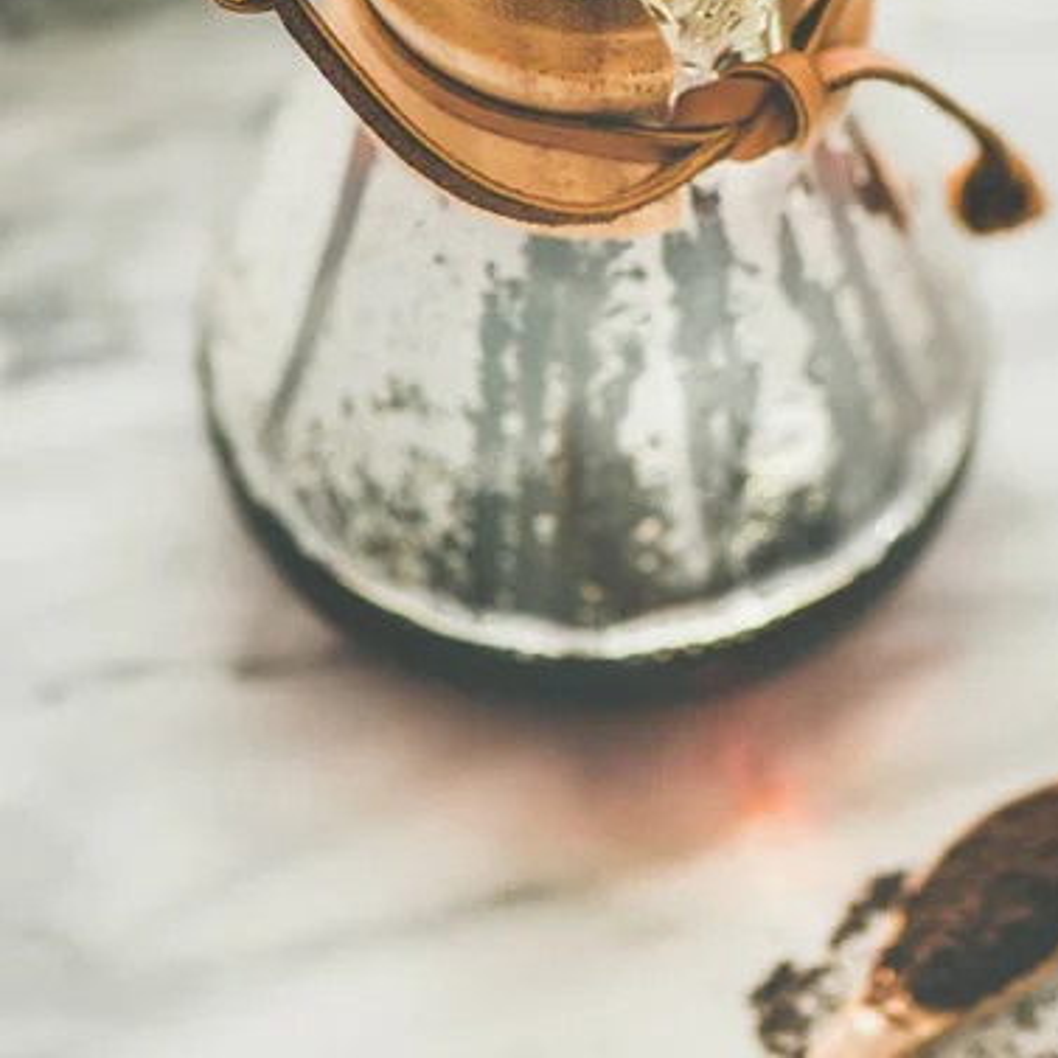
Question: What is the direct line distance between the point at <203, 543> and the glass carafe base at pixel <590, 411>?
Answer: 11.7 cm

Question: what depth is the point at <203, 543> at
Answer: 62.0 cm

Question: Between the point at <110, 175> and the point at <613, 105>, which is at greater depth?
Answer: the point at <110, 175>

Question: Camera-to-glass carafe base range?
Answer: 53.9 cm

Question: Looking at this photo, what's the depth of the point at <610, 338>?
Answer: 53.2 cm

